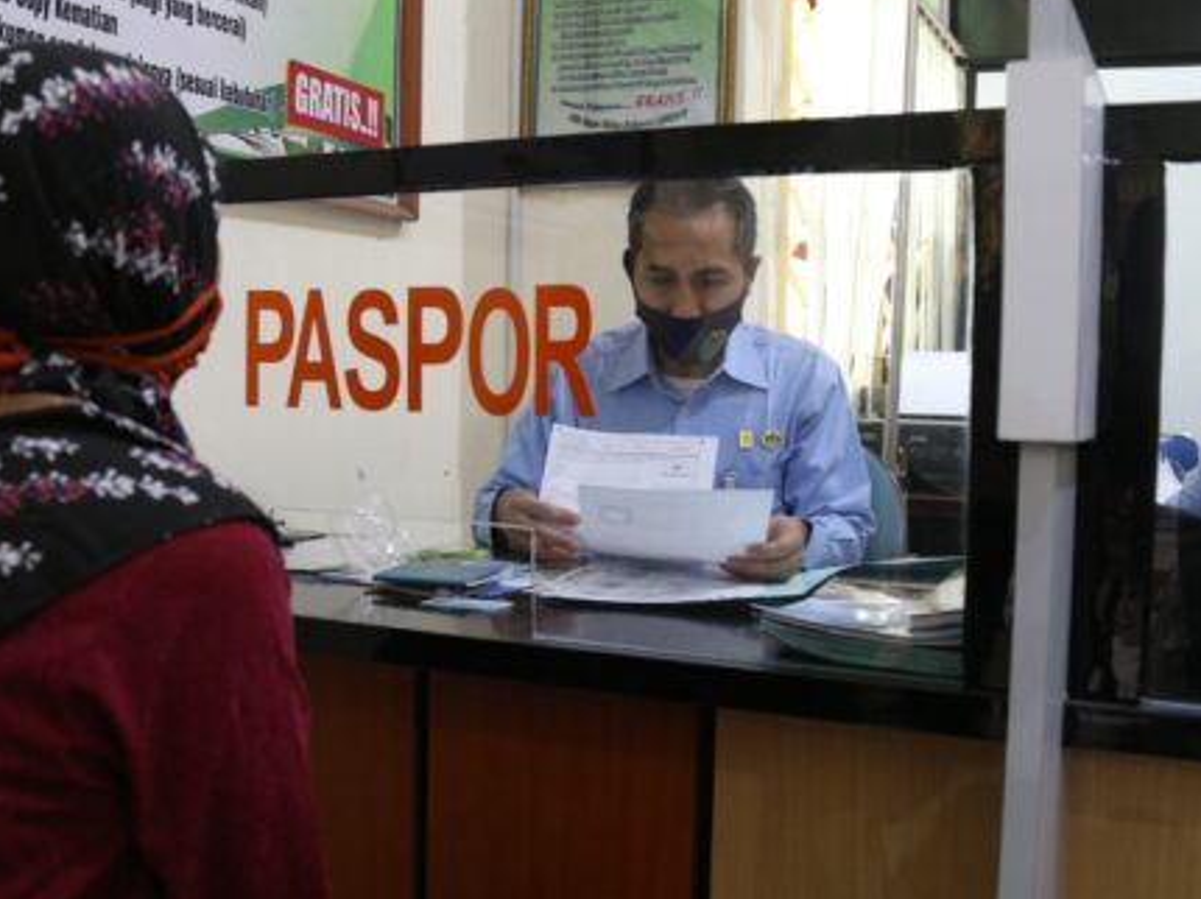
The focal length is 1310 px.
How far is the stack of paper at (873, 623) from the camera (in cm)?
111.3
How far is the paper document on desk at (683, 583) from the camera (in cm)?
127.3
